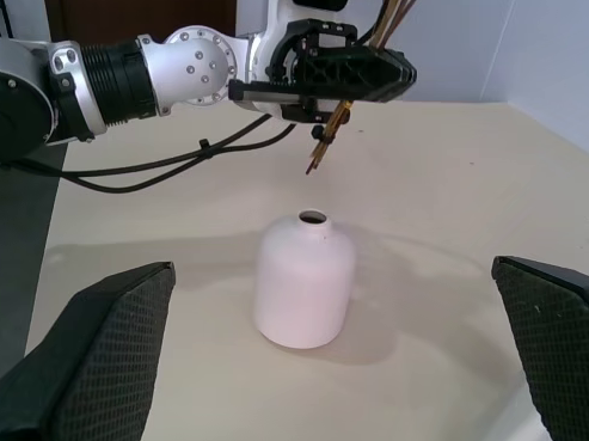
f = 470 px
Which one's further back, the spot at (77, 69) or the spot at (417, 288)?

The spot at (417, 288)

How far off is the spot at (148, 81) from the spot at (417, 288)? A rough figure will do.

288 millimetres

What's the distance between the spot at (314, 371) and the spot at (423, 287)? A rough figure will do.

149 millimetres

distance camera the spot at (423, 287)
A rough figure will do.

435 millimetres

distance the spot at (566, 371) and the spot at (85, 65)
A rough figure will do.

321 millimetres

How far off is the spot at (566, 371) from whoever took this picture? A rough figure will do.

74 millimetres

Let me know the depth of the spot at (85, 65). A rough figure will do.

308 millimetres

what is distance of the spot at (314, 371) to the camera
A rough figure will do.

343 millimetres

